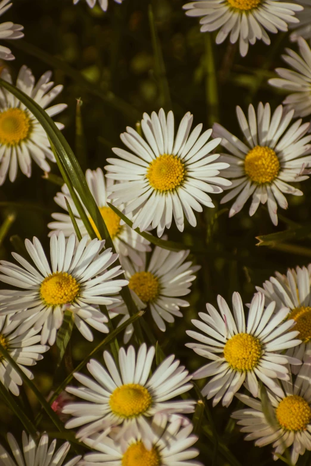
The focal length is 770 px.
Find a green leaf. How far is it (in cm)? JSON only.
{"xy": [89, 356], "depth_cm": 14.0}
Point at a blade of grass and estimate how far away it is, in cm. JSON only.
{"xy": [78, 78], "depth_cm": 18.0}
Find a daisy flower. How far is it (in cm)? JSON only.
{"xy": [127, 392], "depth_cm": 13.0}
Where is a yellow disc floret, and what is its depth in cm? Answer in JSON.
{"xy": [130, 400], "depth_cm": 12.9}
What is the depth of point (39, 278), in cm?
14.6
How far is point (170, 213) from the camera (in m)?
0.150
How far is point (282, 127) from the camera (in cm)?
15.8
